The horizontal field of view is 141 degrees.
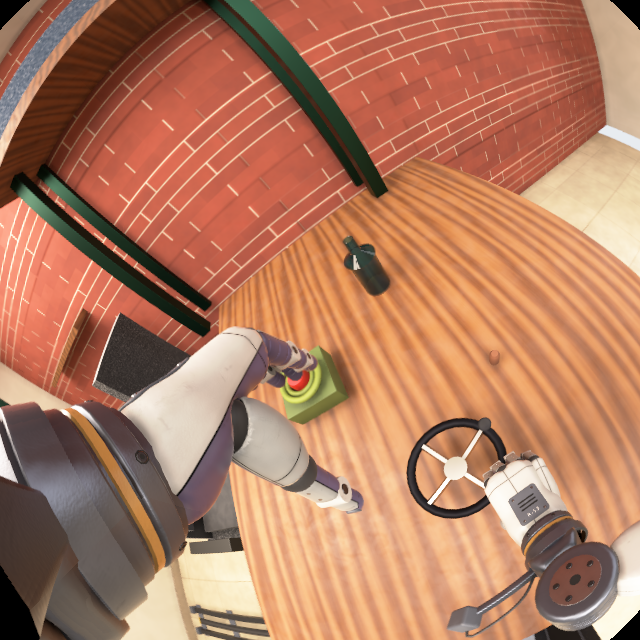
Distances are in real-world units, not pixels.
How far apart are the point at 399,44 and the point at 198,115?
3.093 feet

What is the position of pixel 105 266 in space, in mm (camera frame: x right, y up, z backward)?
(-853, 213, -774)

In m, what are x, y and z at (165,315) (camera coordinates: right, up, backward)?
(-0.854, 0.025, -1.266)

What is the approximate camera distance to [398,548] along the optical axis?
33.7cm

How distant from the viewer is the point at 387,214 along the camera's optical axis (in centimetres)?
86.5

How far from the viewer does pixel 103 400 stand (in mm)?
1519

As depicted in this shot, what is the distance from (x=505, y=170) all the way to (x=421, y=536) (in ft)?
6.42

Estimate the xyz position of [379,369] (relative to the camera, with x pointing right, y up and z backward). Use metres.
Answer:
(0.137, -0.114, -0.580)

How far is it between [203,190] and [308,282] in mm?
618

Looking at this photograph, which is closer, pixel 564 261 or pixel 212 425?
pixel 212 425

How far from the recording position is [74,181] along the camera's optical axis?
0.65m

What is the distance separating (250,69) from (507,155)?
1.58 meters

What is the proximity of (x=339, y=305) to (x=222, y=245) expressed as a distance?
2.312 feet

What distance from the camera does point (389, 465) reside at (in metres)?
0.45

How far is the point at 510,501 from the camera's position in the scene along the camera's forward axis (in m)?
0.17

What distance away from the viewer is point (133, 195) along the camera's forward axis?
0.83m

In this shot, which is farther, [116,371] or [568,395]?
[116,371]

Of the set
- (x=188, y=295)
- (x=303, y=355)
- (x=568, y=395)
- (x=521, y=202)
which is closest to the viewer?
(x=303, y=355)

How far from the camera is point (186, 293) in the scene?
119.6cm

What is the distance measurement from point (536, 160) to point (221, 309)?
2.38 m

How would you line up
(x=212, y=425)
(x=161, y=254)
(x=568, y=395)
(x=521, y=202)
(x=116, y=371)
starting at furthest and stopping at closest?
1. (x=161, y=254)
2. (x=116, y=371)
3. (x=521, y=202)
4. (x=568, y=395)
5. (x=212, y=425)

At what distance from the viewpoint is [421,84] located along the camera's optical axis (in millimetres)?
810
